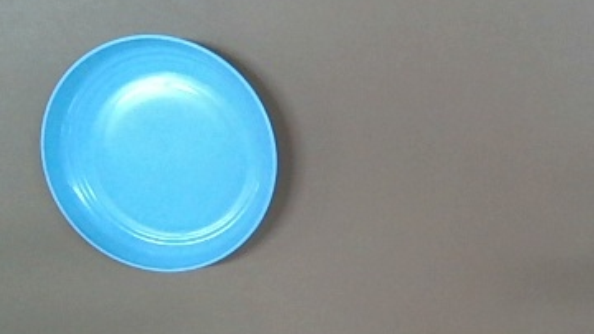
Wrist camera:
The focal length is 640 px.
width of the blue plate near (157, 134)? Measure in cm. Format: JSON
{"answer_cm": 19.8}
Depth to the blue plate near (157, 134), please. Measure in cm. Format: JSON
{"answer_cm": 54.5}
